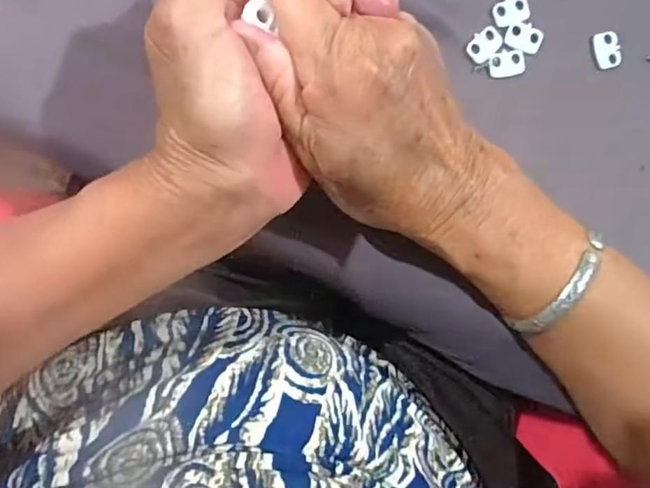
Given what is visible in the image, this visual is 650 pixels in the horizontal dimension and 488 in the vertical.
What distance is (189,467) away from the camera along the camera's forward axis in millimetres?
241

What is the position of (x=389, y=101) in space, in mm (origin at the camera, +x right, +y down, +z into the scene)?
(23, -51, 192)

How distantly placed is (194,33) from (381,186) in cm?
8.5

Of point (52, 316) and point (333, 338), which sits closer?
point (52, 316)

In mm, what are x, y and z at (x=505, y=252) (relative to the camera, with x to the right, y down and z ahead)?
(75, 3, 223)

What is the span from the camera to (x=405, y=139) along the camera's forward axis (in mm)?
201

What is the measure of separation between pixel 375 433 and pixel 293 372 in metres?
0.053

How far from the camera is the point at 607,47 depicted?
27.8 cm

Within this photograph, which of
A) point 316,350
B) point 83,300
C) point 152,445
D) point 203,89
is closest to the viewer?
point 203,89

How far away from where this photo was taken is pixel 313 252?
37.6 centimetres

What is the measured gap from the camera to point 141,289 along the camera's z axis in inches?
8.89

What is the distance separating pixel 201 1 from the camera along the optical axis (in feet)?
0.588

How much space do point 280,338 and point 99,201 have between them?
0.462 ft

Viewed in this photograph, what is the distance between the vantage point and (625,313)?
0.227 m

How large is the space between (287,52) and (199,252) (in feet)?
0.283

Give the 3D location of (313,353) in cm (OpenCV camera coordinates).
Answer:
(-0.6, 6.1, 29.9)

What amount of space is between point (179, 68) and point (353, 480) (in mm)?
200

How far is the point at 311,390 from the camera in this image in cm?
28.0

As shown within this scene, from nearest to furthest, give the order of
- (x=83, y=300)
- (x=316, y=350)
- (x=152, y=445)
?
(x=83, y=300), (x=152, y=445), (x=316, y=350)

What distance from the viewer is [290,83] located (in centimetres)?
19.1

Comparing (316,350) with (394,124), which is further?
(316,350)

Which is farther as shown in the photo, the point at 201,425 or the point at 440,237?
the point at 201,425

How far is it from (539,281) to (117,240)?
0.169 meters
